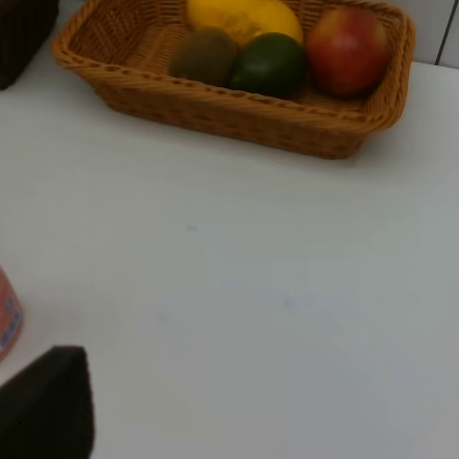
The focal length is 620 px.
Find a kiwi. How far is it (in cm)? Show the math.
Pixel: (204, 56)
Edges: (177, 48), (234, 60)
Apparent size = sqrt((234 - 177)^2 + (60 - 48)^2) = 58 px
Physical size ≈ 5.1 cm
Depth = focal length * physical size / apparent size = 620 * 5.1 / 58 = 54.5 cm
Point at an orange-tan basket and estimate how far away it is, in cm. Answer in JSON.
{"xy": [118, 43], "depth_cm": 61.3}
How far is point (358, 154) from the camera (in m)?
0.572
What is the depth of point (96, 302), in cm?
43.8
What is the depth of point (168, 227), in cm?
49.0
